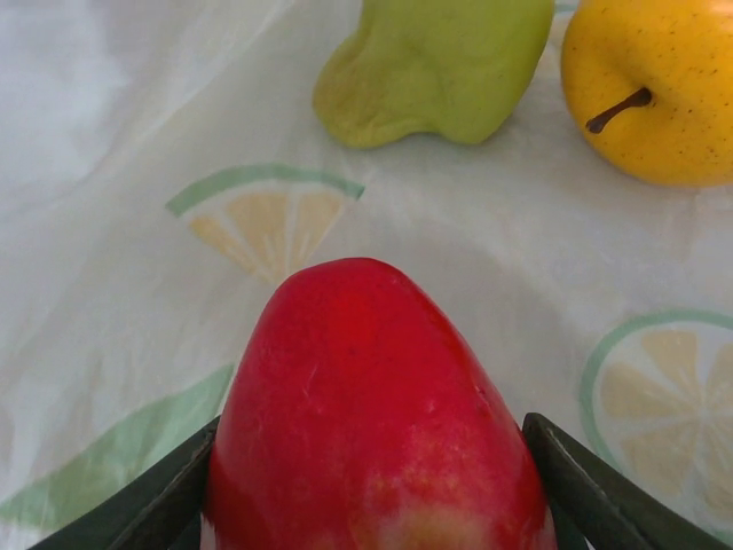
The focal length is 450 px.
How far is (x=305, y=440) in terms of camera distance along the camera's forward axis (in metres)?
0.069

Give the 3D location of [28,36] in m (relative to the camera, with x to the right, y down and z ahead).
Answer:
(-0.204, -0.142, 0.264)

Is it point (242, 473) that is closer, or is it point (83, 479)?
point (242, 473)

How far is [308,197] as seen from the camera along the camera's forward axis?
0.588 feet

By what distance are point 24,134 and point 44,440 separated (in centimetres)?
16.1

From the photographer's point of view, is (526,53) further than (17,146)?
No

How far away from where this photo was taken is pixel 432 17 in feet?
0.446

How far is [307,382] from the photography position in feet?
0.247

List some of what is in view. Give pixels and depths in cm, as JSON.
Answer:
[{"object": "red fruit", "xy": [372, 423], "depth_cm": 7.0}]

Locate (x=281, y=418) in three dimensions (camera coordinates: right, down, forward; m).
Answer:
(-0.015, 0.023, 0.073)

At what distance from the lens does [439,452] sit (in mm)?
68

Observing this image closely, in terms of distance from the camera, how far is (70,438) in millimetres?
148

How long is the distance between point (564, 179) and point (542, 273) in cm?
4.1

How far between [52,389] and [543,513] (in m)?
0.164

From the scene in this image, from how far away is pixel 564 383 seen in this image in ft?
0.441

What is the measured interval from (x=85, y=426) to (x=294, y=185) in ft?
0.375

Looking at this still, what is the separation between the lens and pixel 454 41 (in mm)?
137

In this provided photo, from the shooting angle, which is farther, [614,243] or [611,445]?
[614,243]
